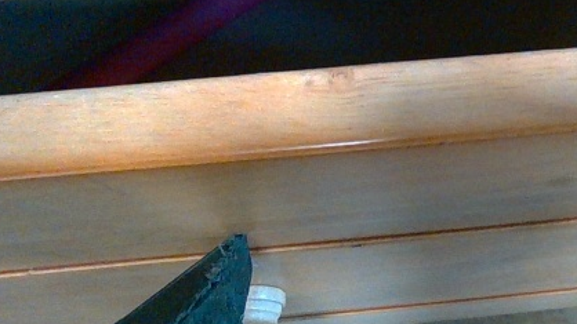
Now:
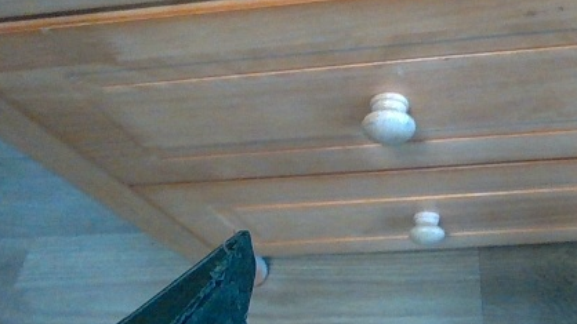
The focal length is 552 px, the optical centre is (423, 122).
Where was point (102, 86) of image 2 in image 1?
out of view
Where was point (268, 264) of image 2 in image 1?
out of view
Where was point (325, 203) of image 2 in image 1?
hidden
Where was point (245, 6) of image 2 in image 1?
out of view
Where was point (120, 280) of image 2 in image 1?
out of view
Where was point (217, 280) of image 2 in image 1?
on the gripper
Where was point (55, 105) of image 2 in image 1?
out of view
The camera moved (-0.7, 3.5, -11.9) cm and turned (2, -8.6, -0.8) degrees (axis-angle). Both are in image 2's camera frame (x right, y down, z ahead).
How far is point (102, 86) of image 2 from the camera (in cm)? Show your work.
Same point in image 1: out of view, so can't triangulate
Depth by eye ≈ 25.6 cm
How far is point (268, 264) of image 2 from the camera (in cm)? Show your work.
Same point in image 1: out of view, so can't triangulate
Depth by eye ≈ 58.9 cm
